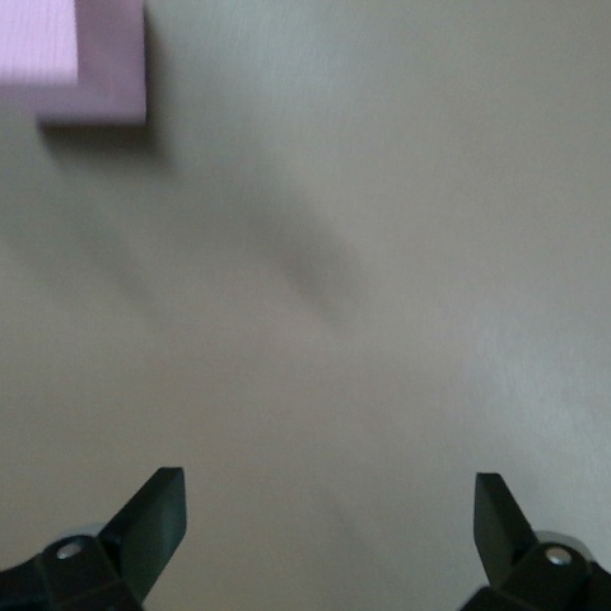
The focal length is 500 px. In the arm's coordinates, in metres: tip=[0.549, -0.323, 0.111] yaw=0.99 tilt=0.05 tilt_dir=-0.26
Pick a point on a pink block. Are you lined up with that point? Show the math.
Pink block: at (65, 60)
Spot straight below the gripper: (340, 391)
Gap right in the image ≈ -0.101 m
Gap up in the image ≈ 0.158 m
Image right, in the arm's axes = (cos(yaw), sin(yaw)) = (cos(0.99), sin(0.99)) = (0.549, 0.836)
Image up, in the arm's axes = (-sin(yaw), cos(yaw)) = (-0.836, 0.549)
Move = gap right * image right + gap up * image up = -0.101 * (0.549, 0.836) + 0.158 * (-0.836, 0.549) = (-0.188, 0.002) m
Target = tip + move = (0.549, -0.323) + (-0.188, 0.002) = (0.361, -0.321) m
Distance to move = sqrt((-0.188)^2 + 0.002^2) = 0.188 m
Lined up (within 0.02 m)? 0.188 >= 0.02, so no
